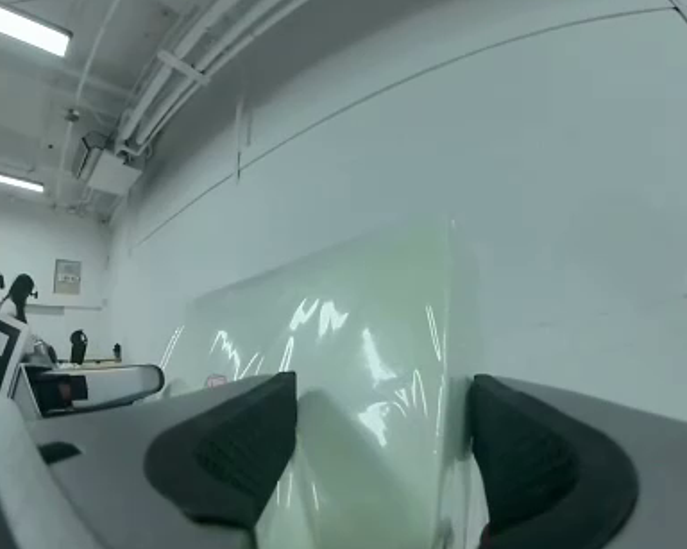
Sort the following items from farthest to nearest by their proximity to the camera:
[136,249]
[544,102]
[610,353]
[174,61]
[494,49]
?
[136,249]
[174,61]
[494,49]
[544,102]
[610,353]

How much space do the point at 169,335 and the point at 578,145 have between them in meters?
2.80

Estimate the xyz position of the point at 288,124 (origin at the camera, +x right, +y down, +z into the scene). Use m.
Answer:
(-0.326, -0.831, 1.380)

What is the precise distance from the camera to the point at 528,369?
2.295 feet

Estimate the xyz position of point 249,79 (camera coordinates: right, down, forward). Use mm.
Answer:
(-753, -1432, 1707)

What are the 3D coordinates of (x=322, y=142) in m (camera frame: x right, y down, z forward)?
(-0.112, -0.636, 1.218)

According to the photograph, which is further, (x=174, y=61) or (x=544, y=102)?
(x=174, y=61)

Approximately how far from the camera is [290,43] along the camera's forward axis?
58.31 inches

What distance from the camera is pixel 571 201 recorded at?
2.065 feet

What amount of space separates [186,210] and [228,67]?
1.35 m

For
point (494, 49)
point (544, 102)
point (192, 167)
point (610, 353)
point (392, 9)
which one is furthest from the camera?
point (192, 167)

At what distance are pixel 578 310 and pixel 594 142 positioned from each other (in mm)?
540

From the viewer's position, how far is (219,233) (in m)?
1.69

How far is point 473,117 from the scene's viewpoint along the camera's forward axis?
31.77 inches

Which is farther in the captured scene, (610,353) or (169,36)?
(169,36)

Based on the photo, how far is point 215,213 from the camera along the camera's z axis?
173.7 cm

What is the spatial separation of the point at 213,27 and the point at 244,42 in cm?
21.8

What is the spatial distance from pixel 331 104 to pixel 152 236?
2.29 m

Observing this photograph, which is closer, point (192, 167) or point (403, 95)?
point (403, 95)

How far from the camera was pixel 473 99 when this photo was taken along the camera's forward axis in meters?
0.81

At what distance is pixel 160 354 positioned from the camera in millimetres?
2217

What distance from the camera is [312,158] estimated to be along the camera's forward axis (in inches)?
49.19

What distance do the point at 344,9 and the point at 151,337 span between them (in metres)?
3.09
